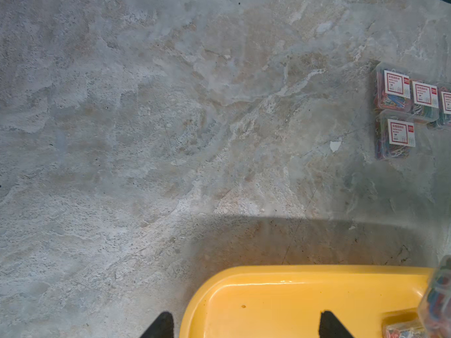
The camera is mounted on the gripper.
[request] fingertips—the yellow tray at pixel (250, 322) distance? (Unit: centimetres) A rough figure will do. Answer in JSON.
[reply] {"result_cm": 18}
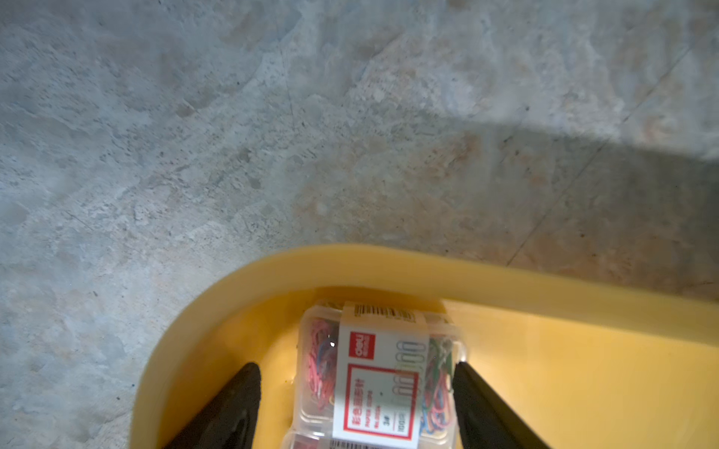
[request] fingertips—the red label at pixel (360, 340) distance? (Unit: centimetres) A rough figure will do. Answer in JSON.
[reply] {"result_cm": 1}
